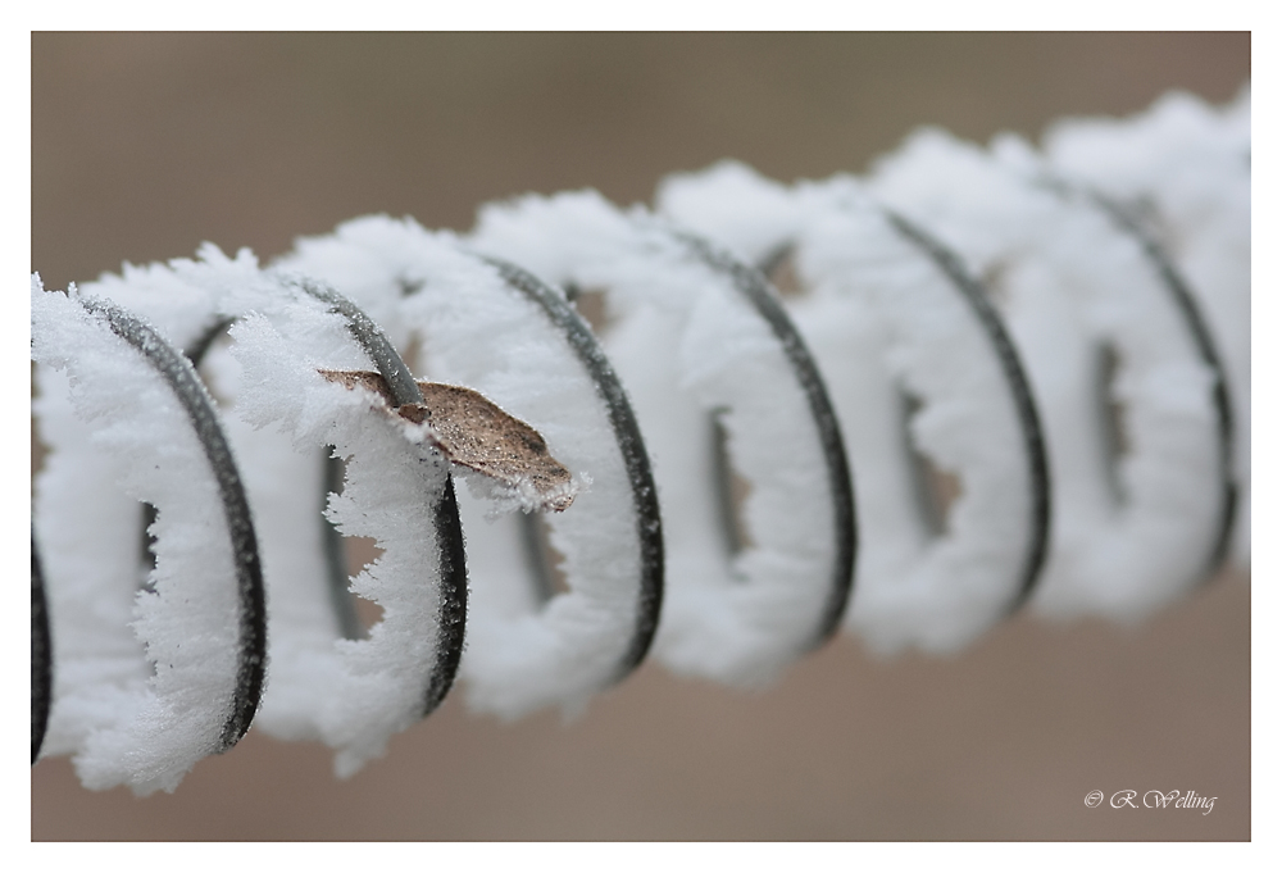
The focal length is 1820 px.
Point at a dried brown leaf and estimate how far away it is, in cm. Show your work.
Position in the image: (476, 436)
Opposite edges: (322, 369), (573, 490)
Size in pixels = √((573 − 322)² + (490 − 369)²) = 279 px
Actual size ≈ 3.5 cm
Depth = focal length × actual size ÷ size in pixels = 1820 × 3.5 ÷ 279 = 22.8 cm
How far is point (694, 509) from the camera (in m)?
0.319
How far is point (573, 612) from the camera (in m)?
0.266
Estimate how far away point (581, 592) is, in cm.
26.2
